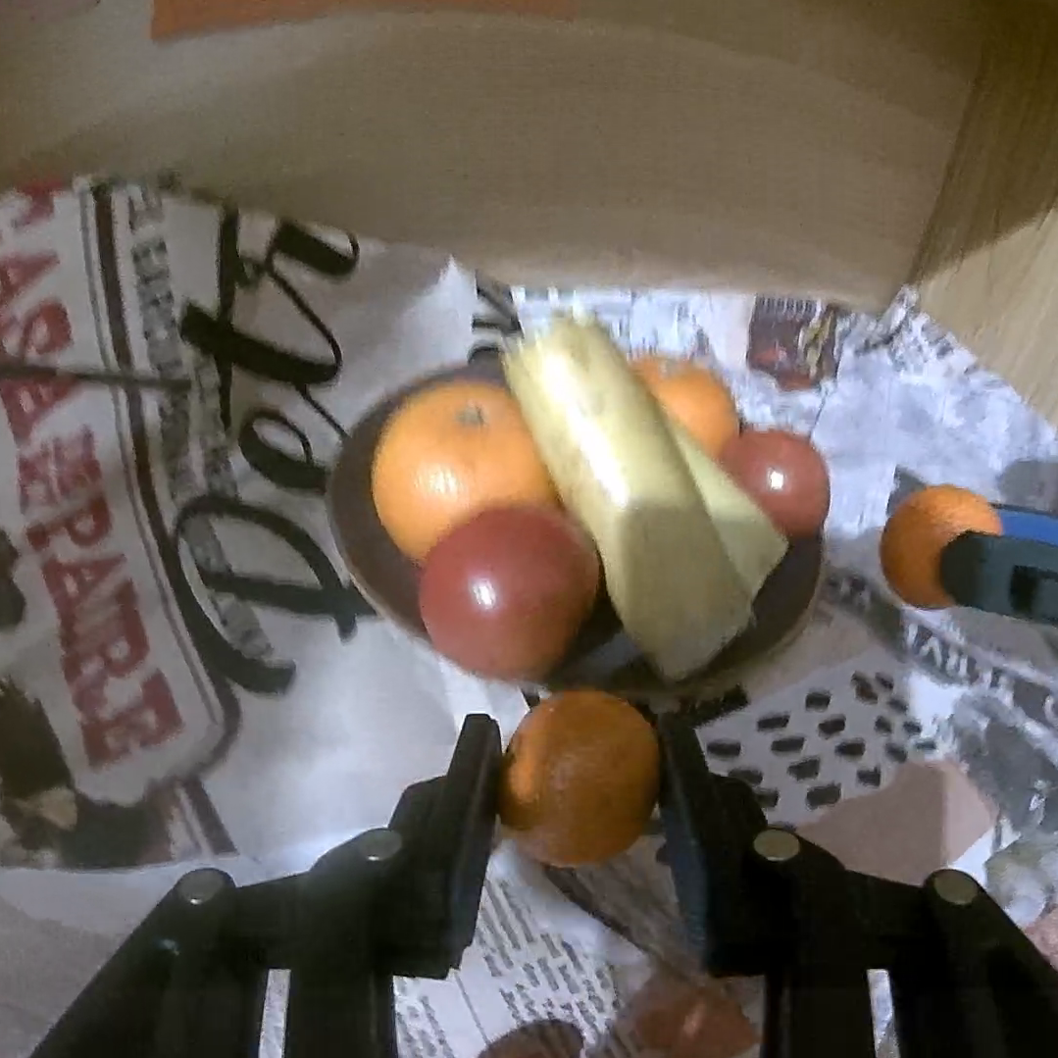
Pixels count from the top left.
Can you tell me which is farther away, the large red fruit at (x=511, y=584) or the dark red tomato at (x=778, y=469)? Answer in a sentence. As for the large red fruit at (x=511, y=584) and the dark red tomato at (x=778, y=469), the farther away is the dark red tomato.
